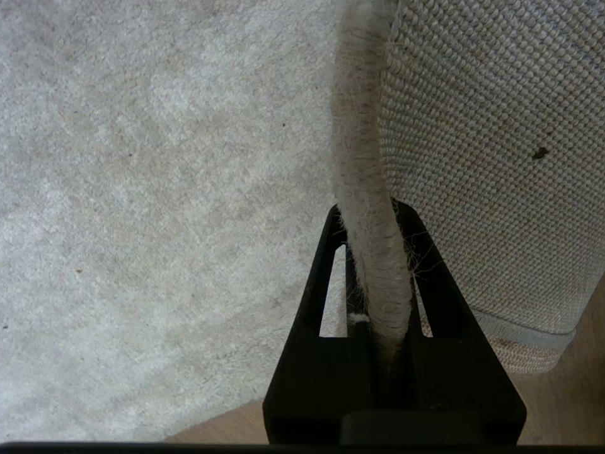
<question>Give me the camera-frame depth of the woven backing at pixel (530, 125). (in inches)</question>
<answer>Roughly 5.6 in.</answer>
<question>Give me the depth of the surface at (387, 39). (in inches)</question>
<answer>Roughly 4.7 in.</answer>
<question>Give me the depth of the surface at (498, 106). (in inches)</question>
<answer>Roughly 5.5 in.</answer>
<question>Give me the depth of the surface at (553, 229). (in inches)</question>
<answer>Roughly 6.6 in.</answer>
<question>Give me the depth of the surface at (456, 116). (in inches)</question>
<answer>Roughly 5.5 in.</answer>
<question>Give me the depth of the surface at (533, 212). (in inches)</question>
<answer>Roughly 6.4 in.</answer>
